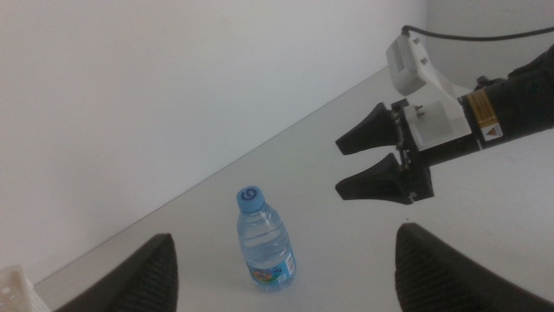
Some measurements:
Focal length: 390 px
**Question:** For the bottle at [266, 248], is its width over 100 millimetres?
**Answer:** No.

**Question:** The bottle at [266, 248] is how far from the camera in millimeters? Tell me briefly.
**Answer:** Estimated at 479 millimetres.

